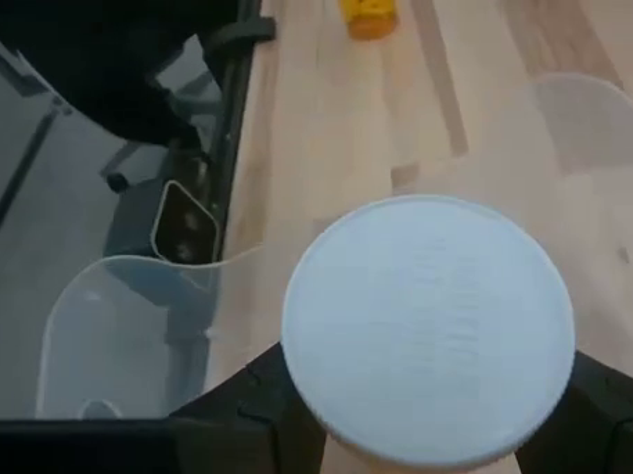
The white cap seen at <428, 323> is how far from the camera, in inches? 2.5 inches
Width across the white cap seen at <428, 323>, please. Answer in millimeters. 41 millimeters
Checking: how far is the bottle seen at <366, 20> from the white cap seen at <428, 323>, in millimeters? 309 millimeters
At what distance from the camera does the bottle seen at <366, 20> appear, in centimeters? 31.7 centimeters
